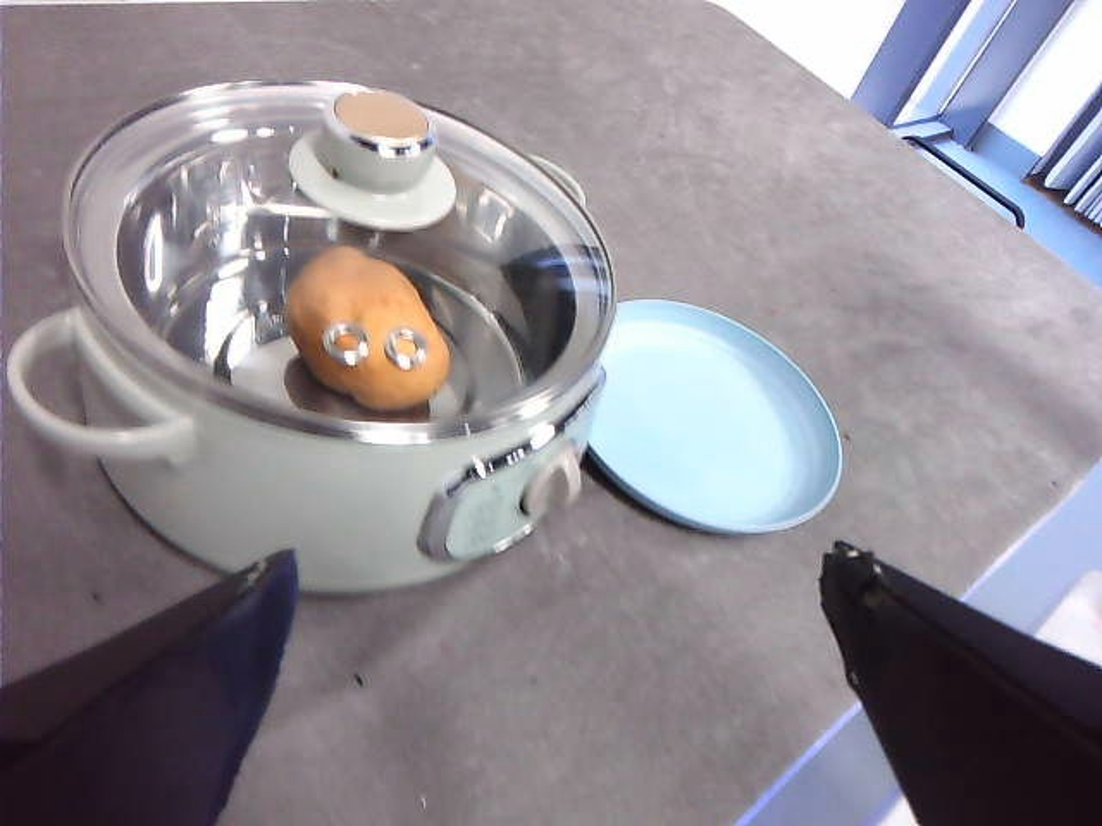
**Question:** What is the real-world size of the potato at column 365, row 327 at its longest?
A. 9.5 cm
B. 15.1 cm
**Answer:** A.

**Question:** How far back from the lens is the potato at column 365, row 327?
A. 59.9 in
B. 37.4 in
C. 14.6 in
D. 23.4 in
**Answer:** C.

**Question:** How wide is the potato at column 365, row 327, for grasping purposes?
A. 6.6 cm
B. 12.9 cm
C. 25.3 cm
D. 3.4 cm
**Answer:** A.

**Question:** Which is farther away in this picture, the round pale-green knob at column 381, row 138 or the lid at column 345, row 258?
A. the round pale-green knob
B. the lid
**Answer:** B.

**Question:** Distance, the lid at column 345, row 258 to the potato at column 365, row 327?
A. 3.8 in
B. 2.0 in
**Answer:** B.

